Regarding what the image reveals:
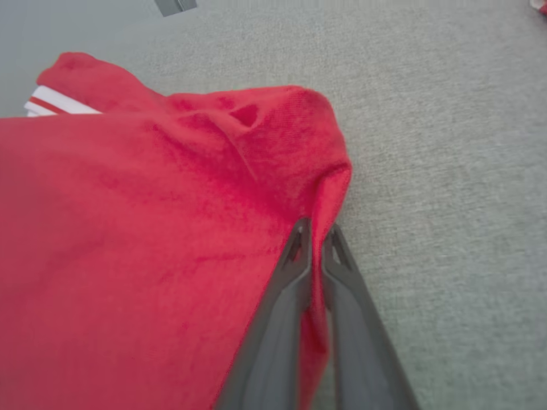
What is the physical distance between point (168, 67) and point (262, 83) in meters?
0.09

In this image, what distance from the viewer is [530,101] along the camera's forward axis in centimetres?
11.6

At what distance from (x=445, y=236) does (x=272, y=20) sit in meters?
0.21

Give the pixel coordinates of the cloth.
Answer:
(111,228)

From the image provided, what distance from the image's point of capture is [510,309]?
8.0 cm

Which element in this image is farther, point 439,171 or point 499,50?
point 499,50

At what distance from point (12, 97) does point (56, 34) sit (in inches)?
18.90

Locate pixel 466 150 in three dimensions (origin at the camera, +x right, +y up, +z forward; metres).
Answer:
(0.084, 0.024, 0.112)

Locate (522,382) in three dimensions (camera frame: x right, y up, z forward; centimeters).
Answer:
(7.2, -5.2, 7.1)

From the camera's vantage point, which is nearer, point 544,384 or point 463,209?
point 544,384

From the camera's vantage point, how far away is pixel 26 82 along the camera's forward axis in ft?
0.95

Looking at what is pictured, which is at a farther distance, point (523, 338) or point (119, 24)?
point (119, 24)

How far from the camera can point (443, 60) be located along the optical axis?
14.5 cm

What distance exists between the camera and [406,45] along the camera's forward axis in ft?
0.52

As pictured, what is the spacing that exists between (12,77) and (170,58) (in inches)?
9.06

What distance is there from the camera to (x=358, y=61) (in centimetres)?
16.1

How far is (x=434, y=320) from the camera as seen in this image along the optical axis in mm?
86

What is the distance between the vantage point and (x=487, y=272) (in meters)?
0.09
